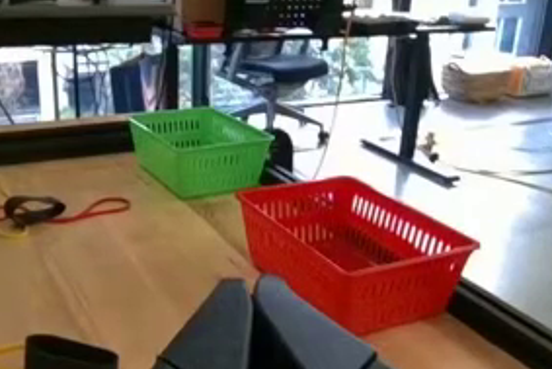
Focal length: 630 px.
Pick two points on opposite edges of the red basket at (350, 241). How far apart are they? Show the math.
Physical size: about 16.7 cm
Edge pixels: (238, 195), (446, 303)
Size in the image = sqrt((446 - 238)^2 + (303 - 195)^2) = 234 px
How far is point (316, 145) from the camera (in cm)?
353.6
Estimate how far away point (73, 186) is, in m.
0.672
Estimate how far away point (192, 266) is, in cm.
50.4
